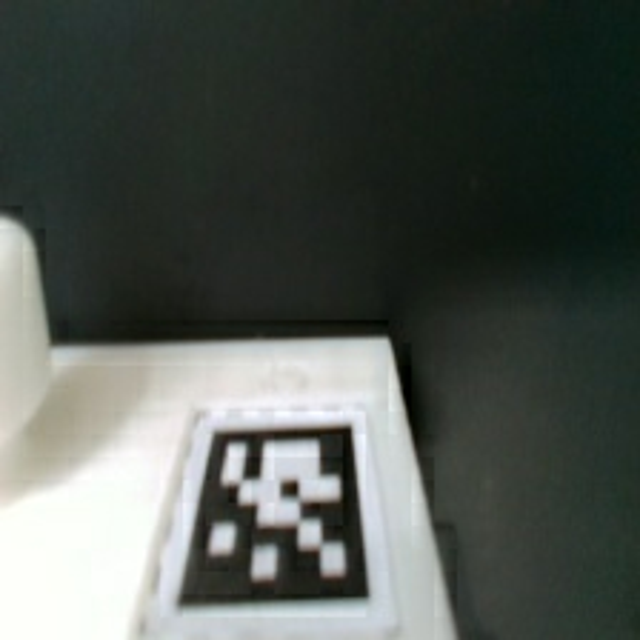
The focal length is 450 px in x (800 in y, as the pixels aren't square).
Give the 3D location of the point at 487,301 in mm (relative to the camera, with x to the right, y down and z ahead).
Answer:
(30, -1, 82)

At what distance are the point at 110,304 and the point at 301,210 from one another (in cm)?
3.6

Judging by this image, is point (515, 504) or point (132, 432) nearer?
point (132, 432)

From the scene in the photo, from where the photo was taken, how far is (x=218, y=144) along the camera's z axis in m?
0.075

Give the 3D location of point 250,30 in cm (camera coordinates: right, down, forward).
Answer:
(-1.2, -2.5, 7.1)

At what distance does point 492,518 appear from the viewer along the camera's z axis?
0.093m

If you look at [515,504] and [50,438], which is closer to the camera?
[50,438]

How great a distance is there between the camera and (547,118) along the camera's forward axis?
7.5 centimetres

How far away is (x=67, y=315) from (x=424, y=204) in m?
0.064

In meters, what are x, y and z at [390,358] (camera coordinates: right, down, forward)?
(0.011, 0.004, 0.079)

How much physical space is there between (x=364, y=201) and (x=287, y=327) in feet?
0.062

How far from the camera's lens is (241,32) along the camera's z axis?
71 millimetres

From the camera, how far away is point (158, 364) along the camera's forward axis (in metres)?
0.079

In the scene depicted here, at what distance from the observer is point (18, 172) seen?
0.247 ft

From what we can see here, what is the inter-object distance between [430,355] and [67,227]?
0.214 feet

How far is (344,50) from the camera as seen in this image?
72mm

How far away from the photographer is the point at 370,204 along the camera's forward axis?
7.7cm

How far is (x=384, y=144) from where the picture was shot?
0.247 ft
